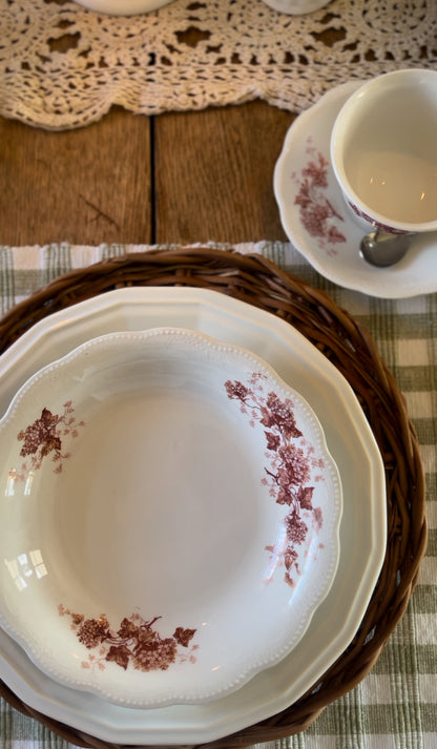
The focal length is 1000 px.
In the real scene, pixel (316, 77) and the silver spoon at pixel (385, 248) are separated by 12.6cm, point to point.
The direct distance between pixel (410, 158) and pixel (310, 124) works out to 6.3cm.
The distance from the camera to the silver spoon is 58.5cm.
Pixel (310, 124) sits 60.5cm from the camera.
Along the camera's viewing axis, pixel (316, 77) is 62.8cm out.
